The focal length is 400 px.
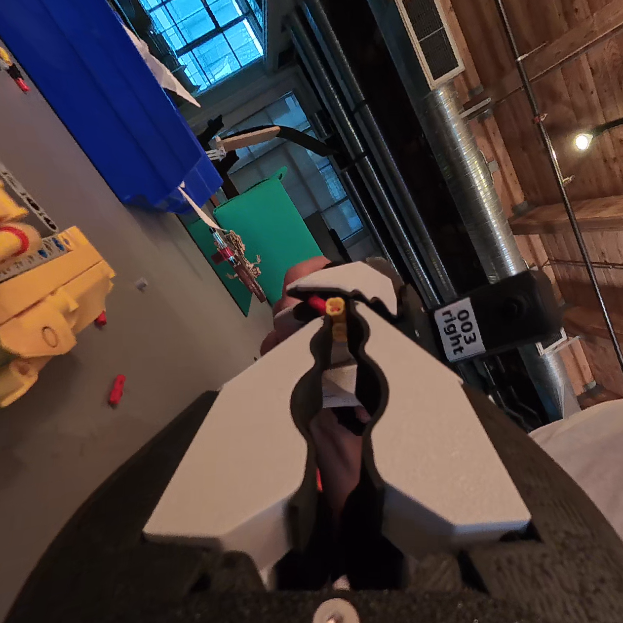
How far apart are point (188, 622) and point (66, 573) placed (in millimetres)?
23

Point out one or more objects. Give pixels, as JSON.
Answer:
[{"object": "red pin", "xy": [319, 303]}]

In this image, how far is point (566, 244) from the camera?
393.2 centimetres

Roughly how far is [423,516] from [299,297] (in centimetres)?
11.0

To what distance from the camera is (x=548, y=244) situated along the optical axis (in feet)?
13.752

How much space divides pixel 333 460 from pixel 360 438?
0.029 meters

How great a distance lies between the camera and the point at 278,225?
1443mm

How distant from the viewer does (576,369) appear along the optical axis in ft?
15.004

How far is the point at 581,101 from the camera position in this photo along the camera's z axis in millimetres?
3066

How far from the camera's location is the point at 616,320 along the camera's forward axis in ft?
12.089

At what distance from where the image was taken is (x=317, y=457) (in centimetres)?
29.7

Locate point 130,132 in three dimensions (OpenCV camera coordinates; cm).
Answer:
(-17.9, -17.6, 44.3)

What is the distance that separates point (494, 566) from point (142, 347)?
268 millimetres

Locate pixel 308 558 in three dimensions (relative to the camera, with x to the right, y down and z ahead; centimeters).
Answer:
(0.0, 16.7, 25.1)

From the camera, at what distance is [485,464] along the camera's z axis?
0.070 metres
